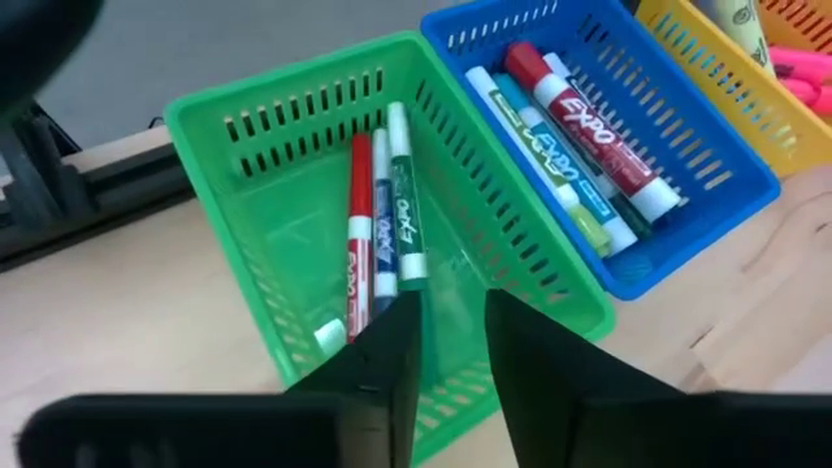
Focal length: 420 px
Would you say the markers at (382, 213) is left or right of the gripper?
left
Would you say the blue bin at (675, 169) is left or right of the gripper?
right
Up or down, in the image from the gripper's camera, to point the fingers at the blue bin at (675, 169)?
up
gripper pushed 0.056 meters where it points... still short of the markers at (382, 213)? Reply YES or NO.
YES.
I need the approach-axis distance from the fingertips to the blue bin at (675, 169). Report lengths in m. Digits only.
0.129
